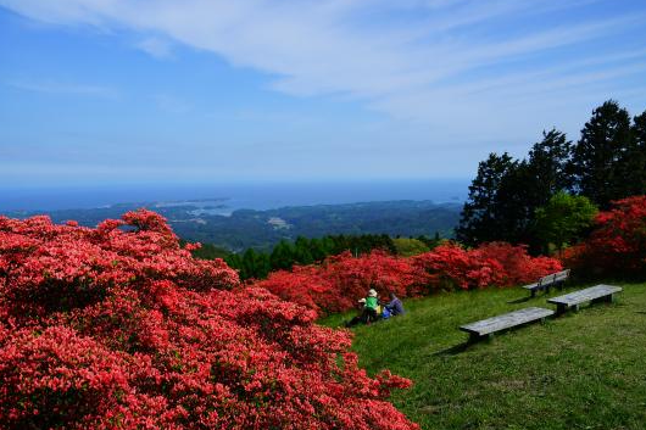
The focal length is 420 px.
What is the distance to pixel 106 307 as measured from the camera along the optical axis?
18.9 ft

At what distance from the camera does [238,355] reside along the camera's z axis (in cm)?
579

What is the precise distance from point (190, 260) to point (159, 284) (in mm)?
1527

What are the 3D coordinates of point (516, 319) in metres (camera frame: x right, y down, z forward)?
(6.04, 3.29, 13.37)

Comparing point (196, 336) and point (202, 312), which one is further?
point (202, 312)

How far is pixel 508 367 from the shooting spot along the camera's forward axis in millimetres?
10796

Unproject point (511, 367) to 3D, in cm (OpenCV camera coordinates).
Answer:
(473, 384, 1077)

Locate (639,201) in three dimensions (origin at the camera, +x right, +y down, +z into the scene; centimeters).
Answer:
(1710, -72, 2329)

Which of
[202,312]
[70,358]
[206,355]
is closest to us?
[70,358]

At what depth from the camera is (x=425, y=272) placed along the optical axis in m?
24.9

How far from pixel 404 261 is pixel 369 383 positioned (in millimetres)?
19129

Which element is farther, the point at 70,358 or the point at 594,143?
the point at 594,143

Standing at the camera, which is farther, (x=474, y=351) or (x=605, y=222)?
(x=605, y=222)

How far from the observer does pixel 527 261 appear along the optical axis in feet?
82.7

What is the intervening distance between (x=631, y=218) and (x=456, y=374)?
658 inches

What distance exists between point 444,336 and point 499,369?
3.85m

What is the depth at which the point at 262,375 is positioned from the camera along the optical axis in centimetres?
550

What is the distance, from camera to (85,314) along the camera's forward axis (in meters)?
5.56

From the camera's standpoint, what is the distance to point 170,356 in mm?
5519

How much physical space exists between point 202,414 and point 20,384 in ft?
6.50

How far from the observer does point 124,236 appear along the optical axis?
887 cm

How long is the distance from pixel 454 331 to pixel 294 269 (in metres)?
16.2

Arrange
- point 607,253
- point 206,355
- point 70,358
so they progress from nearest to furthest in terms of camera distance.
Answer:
point 70,358 → point 206,355 → point 607,253
